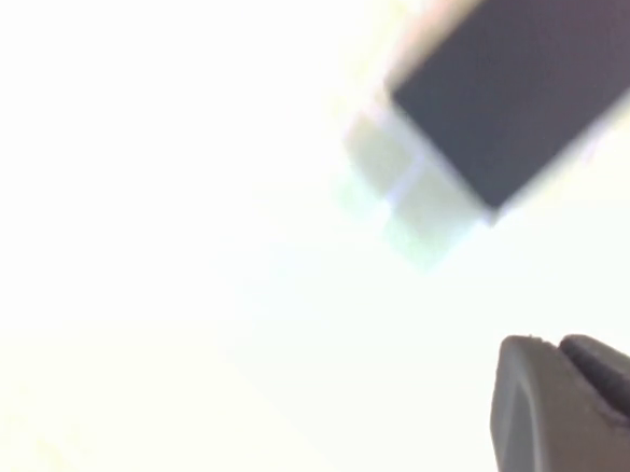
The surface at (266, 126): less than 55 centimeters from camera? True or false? True
